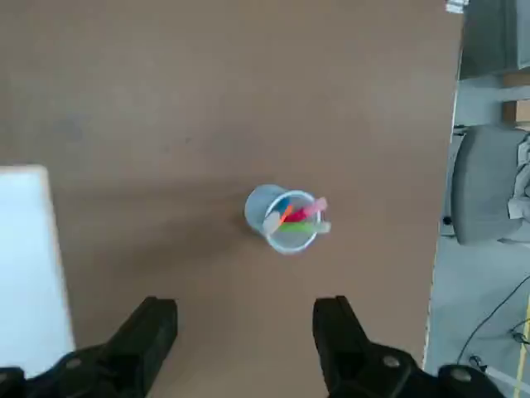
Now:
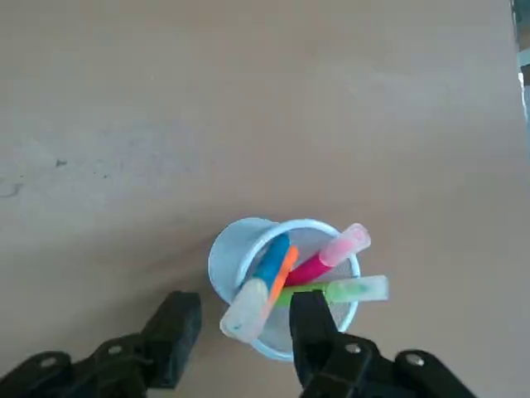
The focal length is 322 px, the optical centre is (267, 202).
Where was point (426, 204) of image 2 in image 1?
[370, 197]
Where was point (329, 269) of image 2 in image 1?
[307, 216]
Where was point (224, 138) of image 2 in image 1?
[267, 141]
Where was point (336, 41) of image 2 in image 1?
[339, 95]
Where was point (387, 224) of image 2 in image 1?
[345, 204]
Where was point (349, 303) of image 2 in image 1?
[312, 233]
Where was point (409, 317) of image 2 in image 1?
[345, 259]
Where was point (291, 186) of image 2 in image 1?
[296, 173]
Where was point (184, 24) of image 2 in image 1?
[259, 76]
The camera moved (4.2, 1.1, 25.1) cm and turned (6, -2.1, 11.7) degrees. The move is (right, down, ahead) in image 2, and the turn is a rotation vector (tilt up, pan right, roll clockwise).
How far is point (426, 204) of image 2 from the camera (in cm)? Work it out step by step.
Match in image 1: (370, 197)
Lens distortion: small
With the camera's turn undone = (370, 197) rotated by (-6, 2.1, -11.7) degrees = (383, 208)
Disparity in x = 383 - 426 = -43 px
Pixels from centre = 383 - 267 = 116 px
Depth = (focal length * move right - pixels from centre * move ahead) / disparity = (322 * 4.2 - 116 * 25.1) / (-43) = (1352.4 - 2911.6) / (-43) = -1559.2 / (-43) = 36.3 cm
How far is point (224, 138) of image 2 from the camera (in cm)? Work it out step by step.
Match in image 1: (267, 141)
Lens distortion: small
With the camera's turn undone = (267, 141) rotated by (-6, 2.1, -11.7) degrees = (270, 175)
Disparity in x = 270 - 224 = 46 px
Pixels from centre = 270 - 267 = 3 px
Depth = (focal length * move right - pixels from centre * move ahead) / disparity = (322 * 4.2 - 3 * 25.1) / 46 = (1352.4 - 75.3) / 46 = 1277.1 / 46 = 27.8 cm
